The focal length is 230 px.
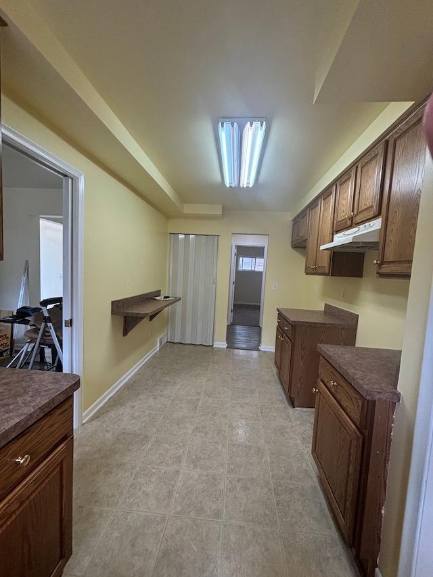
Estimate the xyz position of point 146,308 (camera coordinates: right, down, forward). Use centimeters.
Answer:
(-81, 24, 265)

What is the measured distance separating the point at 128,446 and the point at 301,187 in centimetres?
321

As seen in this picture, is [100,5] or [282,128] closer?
[100,5]

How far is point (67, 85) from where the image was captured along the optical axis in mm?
1180

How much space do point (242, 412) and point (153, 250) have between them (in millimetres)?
2489

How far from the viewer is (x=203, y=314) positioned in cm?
421

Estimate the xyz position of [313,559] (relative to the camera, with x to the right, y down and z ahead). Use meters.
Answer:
(0.48, 1.34, 1.12)

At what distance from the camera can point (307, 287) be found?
3801 mm

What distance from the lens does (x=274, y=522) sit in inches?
50.3

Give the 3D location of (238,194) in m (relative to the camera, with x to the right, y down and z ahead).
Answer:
(0.30, -1.30, 3.14)

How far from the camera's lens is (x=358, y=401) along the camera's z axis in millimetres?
1074

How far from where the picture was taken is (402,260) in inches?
47.1

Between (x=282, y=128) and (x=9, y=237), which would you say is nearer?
(x=282, y=128)

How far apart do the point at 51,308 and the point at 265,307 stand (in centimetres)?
309

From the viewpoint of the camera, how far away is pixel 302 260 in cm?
396

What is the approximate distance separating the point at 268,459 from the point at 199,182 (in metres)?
2.89

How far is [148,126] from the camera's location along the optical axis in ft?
5.75

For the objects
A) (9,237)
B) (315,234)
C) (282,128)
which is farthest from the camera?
(9,237)

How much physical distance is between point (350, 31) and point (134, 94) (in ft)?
3.91

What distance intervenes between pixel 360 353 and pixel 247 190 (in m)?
2.34

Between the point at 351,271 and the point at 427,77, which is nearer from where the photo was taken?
the point at 427,77

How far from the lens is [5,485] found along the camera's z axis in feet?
2.20

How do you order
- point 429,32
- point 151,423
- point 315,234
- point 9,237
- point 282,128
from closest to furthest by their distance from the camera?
point 429,32 < point 282,128 < point 151,423 < point 315,234 < point 9,237
